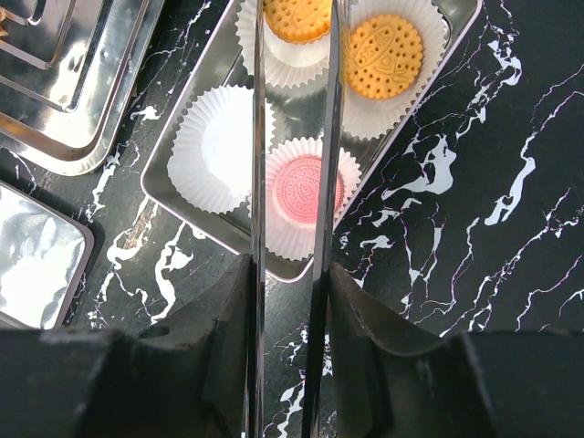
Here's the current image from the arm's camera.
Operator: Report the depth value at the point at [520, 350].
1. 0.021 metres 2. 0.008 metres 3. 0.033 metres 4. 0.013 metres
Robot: 3. 0.033 metres
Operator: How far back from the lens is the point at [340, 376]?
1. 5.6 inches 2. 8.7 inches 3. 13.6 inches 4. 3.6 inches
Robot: 4. 3.6 inches
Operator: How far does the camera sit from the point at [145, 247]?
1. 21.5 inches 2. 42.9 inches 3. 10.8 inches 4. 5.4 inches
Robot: 3. 10.8 inches
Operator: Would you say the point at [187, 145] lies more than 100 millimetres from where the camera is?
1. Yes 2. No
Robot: 1. Yes
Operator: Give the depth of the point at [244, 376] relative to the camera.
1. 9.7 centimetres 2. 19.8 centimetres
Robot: 1. 9.7 centimetres
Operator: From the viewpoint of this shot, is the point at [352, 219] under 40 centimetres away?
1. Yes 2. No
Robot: 1. Yes
